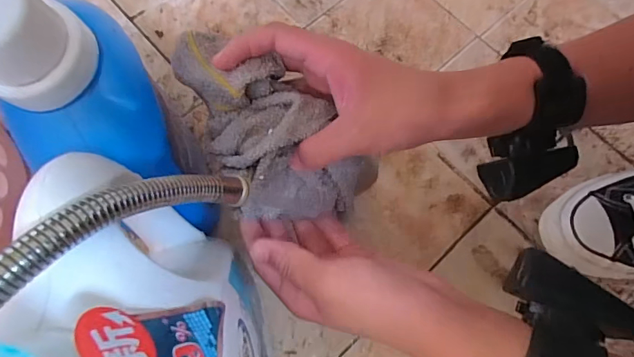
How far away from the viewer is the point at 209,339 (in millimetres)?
172

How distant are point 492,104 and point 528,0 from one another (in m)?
0.360

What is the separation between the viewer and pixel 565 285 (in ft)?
0.816

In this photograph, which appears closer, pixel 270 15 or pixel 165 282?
pixel 165 282

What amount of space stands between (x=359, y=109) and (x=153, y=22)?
1.225 feet

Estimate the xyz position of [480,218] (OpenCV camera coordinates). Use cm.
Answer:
(17.0, 4.2, 44.2)

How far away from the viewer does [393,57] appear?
508 mm

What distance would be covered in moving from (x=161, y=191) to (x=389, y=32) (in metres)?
0.404

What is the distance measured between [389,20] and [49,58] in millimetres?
399

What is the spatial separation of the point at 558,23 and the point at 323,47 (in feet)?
1.333

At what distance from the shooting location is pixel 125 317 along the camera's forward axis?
0.146 metres

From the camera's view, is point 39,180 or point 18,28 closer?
point 39,180

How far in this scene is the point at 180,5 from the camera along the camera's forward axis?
521 mm

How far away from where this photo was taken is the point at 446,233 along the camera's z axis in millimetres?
434

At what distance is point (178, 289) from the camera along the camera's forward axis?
0.182 metres

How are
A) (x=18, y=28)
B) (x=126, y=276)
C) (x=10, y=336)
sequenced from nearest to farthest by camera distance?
(x=10, y=336), (x=126, y=276), (x=18, y=28)

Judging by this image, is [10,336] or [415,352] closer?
[10,336]

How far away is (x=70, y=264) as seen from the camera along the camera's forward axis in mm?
158

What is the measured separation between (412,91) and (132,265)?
0.179 m

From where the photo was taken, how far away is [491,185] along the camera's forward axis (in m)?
0.299

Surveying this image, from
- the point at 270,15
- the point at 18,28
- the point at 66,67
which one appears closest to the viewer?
the point at 18,28

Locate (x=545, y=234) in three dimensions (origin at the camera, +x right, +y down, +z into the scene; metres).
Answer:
(0.221, 0.054, 0.410)

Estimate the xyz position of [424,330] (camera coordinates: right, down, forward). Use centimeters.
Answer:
(5.9, 8.3, 23.1)
